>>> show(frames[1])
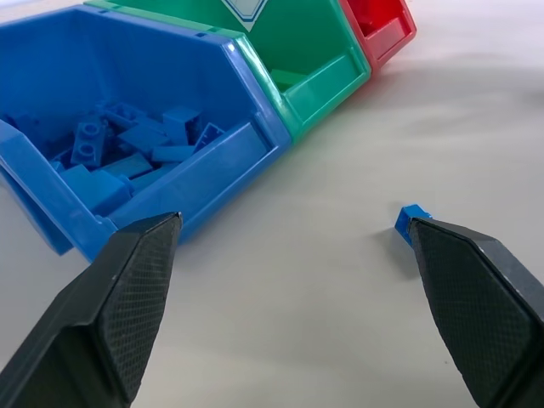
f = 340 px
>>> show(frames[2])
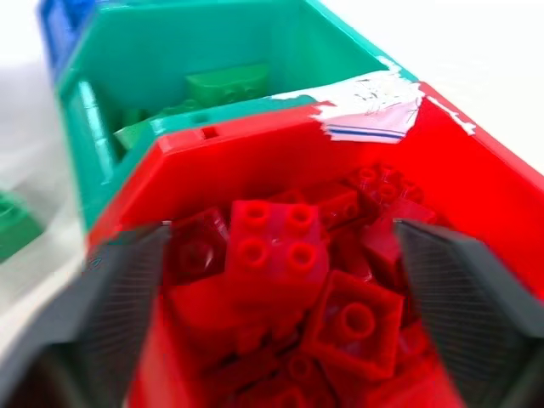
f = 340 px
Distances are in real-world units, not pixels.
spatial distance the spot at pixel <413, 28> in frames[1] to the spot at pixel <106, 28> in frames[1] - 26.4 cm
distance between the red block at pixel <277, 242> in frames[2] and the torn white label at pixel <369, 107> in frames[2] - 7.7 cm
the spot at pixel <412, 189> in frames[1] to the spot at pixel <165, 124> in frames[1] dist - 16.2 cm
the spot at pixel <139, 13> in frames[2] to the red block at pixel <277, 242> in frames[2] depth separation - 7.0 cm
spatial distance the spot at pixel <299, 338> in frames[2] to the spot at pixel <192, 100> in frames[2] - 16.6 cm
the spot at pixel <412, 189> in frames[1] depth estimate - 21.1 cm
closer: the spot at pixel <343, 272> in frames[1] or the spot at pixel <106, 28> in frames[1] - The spot at pixel <343, 272> in frames[1]
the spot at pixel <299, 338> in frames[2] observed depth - 11.8 cm
